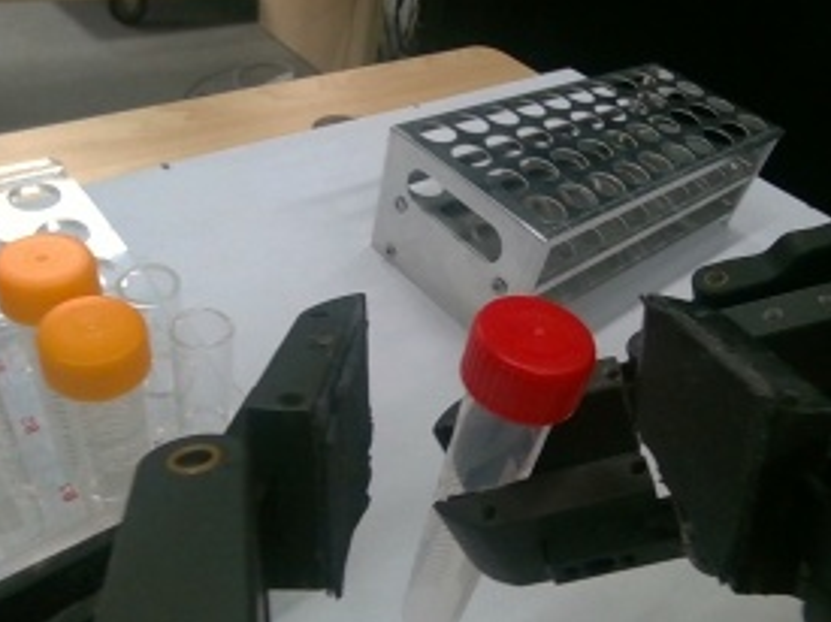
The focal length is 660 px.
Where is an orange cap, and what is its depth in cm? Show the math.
Position in the image: (92, 333)
Opposite edges: (93, 297), (93, 400)
Size in pixels = 400 - 297 = 103 px
Physical size ≈ 2.1 cm
Distance = focal length · physical size / size in pixels = 660 · 2.1 / 103 = 13.5 cm
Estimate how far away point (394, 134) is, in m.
0.317
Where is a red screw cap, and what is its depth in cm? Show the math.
Position in the image: (530, 348)
Opposite edges: (470, 341), (588, 380)
Size in pixels = √((588 - 470)² + (380 - 341)²) = 124 px
Physical size ≈ 2.0 cm
Distance = focal length · physical size / size in pixels = 660 · 2.0 / 124 = 10.6 cm
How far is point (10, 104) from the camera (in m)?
1.598
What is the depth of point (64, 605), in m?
0.066
